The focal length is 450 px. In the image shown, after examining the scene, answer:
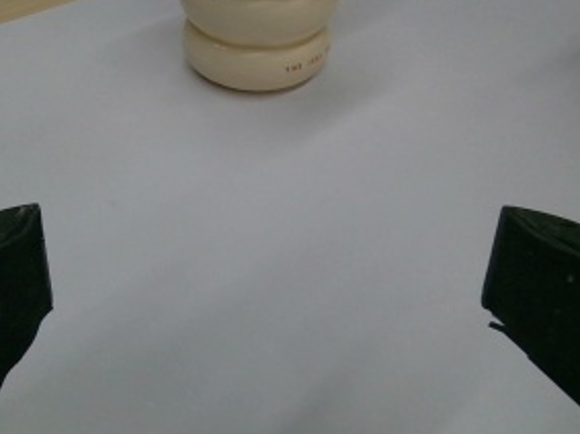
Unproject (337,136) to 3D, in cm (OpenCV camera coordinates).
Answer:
(2.8, -5.0, 28.0)

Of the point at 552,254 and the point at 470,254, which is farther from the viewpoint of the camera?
the point at 470,254

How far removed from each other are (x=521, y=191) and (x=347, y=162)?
3.83 inches

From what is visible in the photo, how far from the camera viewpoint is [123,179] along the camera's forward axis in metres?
0.24

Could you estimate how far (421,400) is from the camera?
17.9 cm

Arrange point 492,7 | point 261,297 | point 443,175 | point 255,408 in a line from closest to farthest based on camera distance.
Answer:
point 255,408
point 261,297
point 443,175
point 492,7

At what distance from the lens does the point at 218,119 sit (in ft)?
0.91

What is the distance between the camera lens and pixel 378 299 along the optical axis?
0.677 ft

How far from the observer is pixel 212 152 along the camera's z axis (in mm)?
258

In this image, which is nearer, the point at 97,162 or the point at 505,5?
the point at 97,162

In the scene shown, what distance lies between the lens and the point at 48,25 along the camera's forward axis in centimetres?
33.7

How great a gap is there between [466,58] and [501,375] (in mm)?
256

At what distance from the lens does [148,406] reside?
0.16 m

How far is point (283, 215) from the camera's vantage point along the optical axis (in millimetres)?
233

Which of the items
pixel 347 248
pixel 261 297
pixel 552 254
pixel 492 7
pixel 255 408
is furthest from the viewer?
pixel 492 7

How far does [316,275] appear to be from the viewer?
0.21 meters

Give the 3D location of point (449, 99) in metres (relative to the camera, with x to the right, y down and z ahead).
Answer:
(0.108, -0.081, 0.319)

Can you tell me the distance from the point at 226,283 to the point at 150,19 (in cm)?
26.2

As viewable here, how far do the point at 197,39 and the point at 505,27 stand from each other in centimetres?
27.1

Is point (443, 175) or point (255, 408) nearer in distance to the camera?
point (255, 408)

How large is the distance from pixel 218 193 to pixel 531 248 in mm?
174

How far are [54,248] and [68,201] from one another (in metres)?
0.03

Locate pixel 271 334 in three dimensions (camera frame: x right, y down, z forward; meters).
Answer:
(-0.008, 0.050, 0.188)
